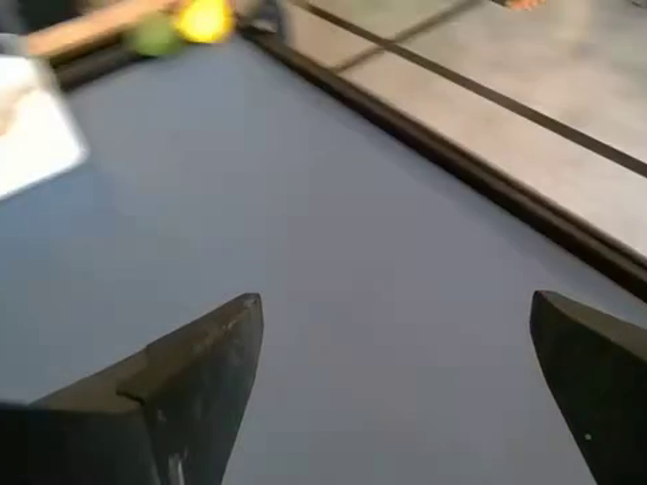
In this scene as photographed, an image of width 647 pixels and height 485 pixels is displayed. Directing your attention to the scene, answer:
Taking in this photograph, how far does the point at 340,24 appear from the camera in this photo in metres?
2.438

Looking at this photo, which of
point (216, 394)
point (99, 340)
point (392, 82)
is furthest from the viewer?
point (392, 82)

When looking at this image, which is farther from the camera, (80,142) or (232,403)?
(80,142)

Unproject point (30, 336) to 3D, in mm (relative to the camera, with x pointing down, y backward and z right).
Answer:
(72, -349, -223)

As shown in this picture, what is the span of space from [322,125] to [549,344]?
1.328 feet

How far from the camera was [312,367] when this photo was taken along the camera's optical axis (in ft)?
0.999

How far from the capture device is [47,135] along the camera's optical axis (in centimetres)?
41.2

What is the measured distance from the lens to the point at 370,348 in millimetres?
308

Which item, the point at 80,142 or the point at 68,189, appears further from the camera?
the point at 80,142

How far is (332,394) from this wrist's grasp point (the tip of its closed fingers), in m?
0.201

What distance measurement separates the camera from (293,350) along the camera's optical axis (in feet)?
1.031

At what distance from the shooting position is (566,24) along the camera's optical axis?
7.218ft

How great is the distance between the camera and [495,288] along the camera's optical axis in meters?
0.324

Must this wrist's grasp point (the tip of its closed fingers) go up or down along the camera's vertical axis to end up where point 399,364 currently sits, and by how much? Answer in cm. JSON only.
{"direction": "down", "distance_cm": 6.5}

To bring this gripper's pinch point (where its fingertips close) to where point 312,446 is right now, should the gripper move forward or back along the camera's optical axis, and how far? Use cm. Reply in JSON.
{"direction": "forward", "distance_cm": 16.5}

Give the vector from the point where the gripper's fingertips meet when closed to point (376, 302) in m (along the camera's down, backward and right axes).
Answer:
(0.027, -0.222, 0.023)

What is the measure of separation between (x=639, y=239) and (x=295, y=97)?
1325mm

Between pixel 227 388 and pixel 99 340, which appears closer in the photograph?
pixel 227 388

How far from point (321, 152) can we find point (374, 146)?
0.175 ft

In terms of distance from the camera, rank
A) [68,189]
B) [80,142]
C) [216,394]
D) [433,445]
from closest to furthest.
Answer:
[216,394] → [433,445] → [68,189] → [80,142]

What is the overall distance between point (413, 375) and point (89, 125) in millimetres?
452

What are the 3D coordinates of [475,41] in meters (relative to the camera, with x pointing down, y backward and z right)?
(-1.031, -2.190, 0.778)

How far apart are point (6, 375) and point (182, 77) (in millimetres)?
383

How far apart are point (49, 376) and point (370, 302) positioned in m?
0.237

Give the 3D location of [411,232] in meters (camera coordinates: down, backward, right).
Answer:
(-0.008, -0.368, 0.075)

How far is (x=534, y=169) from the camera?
5.150 ft

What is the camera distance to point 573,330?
0.086 metres
